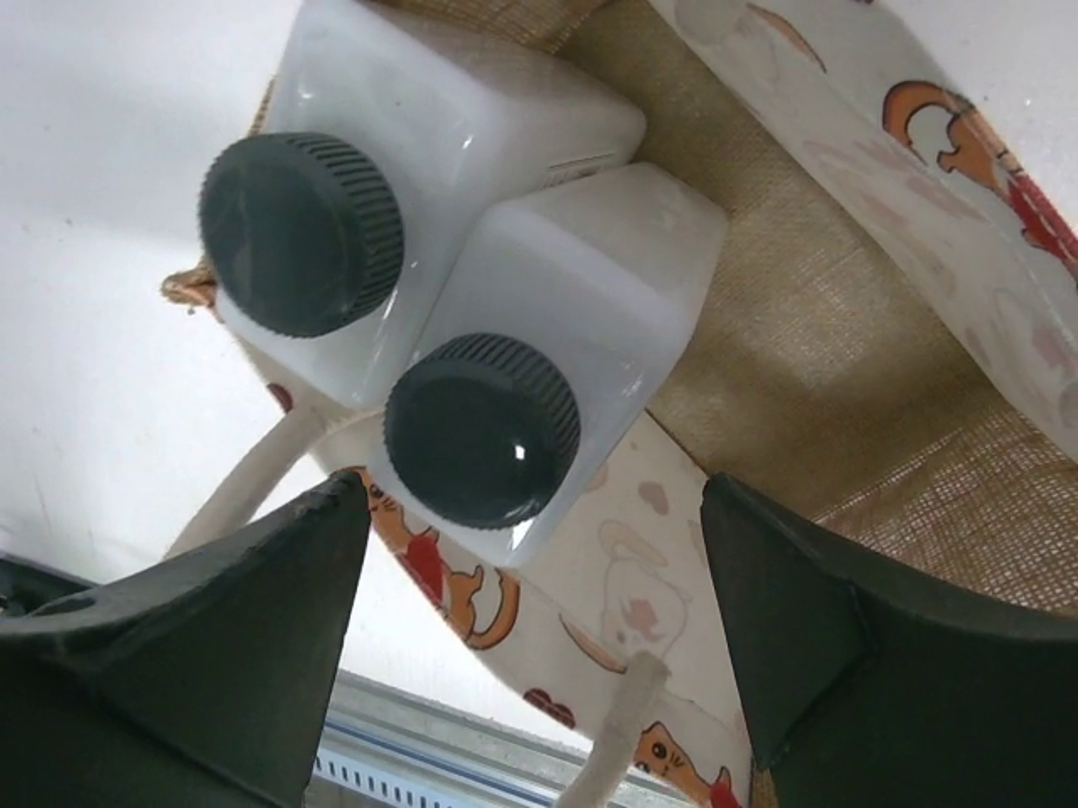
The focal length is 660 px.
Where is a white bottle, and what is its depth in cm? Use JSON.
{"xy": [563, 318], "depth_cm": 12.3}
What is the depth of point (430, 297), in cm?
13.2
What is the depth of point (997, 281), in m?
0.158
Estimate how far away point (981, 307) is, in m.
0.184
